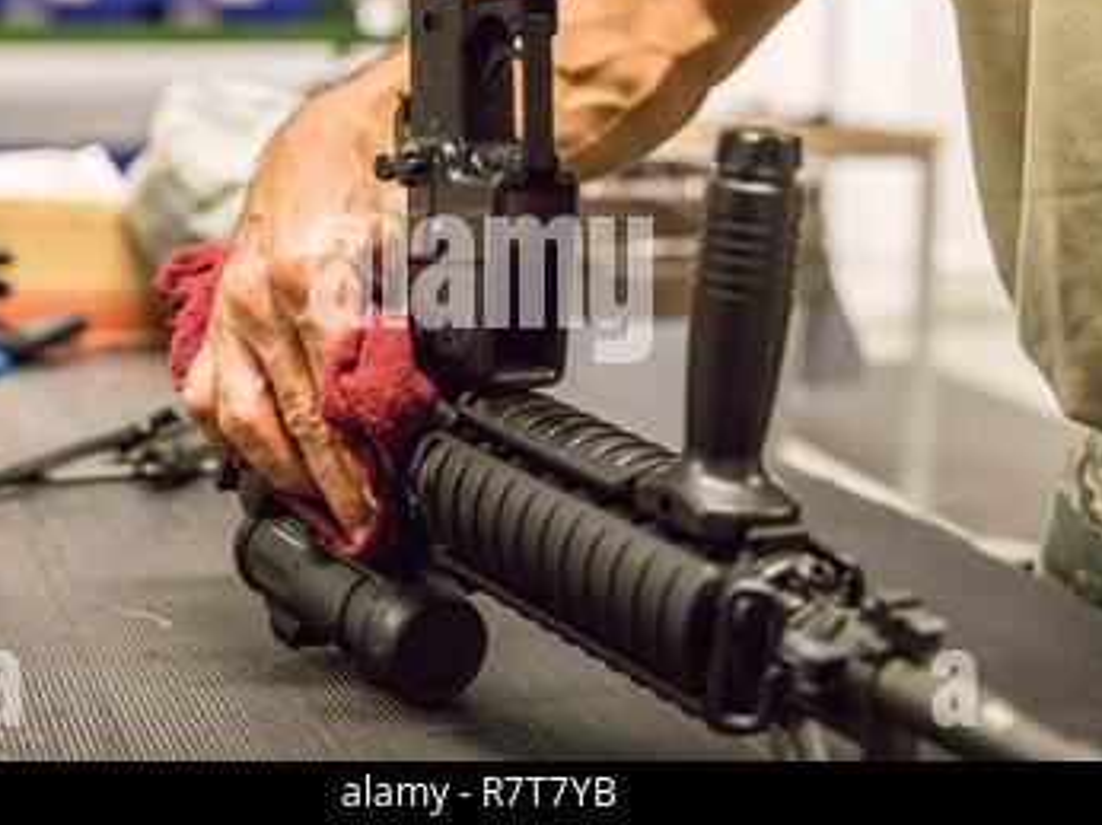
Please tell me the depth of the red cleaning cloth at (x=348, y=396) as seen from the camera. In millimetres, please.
Approximately 889 millimetres.
